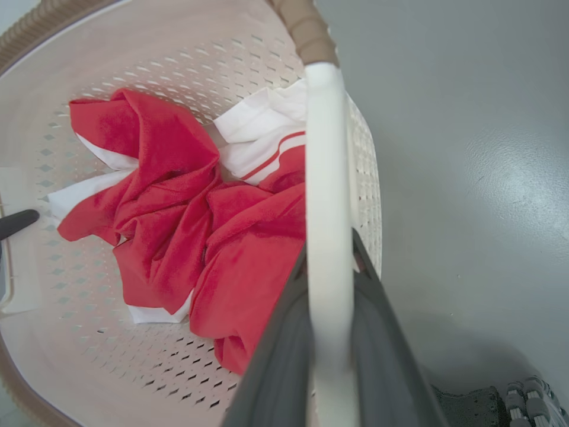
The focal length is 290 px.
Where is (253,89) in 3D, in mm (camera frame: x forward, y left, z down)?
(196, 20, -82)

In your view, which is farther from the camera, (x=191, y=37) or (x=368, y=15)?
(x=368, y=15)

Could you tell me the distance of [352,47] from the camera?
325 mm

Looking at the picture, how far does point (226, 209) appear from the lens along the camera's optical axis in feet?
0.713

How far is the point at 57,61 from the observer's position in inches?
7.27

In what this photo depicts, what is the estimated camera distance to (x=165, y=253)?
0.214 meters

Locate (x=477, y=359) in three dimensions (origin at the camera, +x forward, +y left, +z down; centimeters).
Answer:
(30.3, -21.8, 16.6)

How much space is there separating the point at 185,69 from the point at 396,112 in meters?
0.229

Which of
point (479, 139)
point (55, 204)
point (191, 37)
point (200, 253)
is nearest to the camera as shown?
point (191, 37)

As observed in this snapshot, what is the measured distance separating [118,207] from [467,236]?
12.97 inches

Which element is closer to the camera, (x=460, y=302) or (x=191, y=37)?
(x=191, y=37)

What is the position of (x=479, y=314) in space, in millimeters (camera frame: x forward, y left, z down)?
(301, -219, 113)

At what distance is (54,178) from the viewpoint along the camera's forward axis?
0.249 metres

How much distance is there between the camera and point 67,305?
26.0 centimetres

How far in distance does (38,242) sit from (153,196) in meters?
0.117

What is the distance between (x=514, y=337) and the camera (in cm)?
28.9

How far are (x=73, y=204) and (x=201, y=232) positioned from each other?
0.348ft

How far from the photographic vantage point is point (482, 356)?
0.301 metres

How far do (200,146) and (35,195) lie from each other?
0.457 ft

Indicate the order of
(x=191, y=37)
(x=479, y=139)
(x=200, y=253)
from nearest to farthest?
(x=191, y=37), (x=200, y=253), (x=479, y=139)

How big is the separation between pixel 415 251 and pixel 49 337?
1.135 feet

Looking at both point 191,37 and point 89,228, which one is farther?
point 89,228

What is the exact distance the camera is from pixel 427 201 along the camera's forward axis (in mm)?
316
